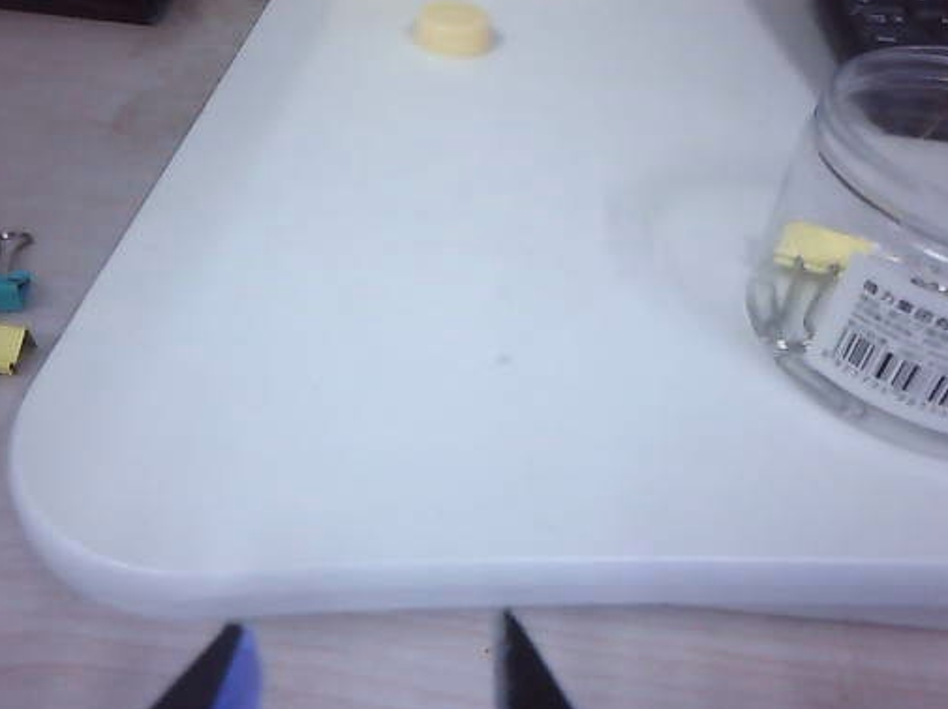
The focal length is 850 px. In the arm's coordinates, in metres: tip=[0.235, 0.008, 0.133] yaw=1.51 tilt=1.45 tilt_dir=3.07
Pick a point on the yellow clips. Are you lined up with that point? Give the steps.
Yellow clips: at (823, 248)
Spot straight below the gripper: below the image
Offset right in the image ≈ 0.101 m
Offset up in the image ≈ 0.127 m
Image right, in the arm's axes = (cos(yaw), sin(yaw)) = (cos(1.51), sin(1.51)) = (0.061, 0.998)
Image up, in the arm's axes = (-sin(yaw), cos(yaw)) = (-0.998, 0.061)
Move = offset right * image right + offset up * image up = 0.101 * (0.061, 0.998) + 0.127 * (-0.998, 0.061) = (-0.121, 0.109) m
Target = tip + move = (0.235, 0.008) + (-0.121, 0.109) = (0.114, 0.117) m
Distance to move = sqrt((-0.121)^2 + 0.109^2) = 0.163 m
Lined up (within 0.02 m)? 0.163 >= 0.02, so no
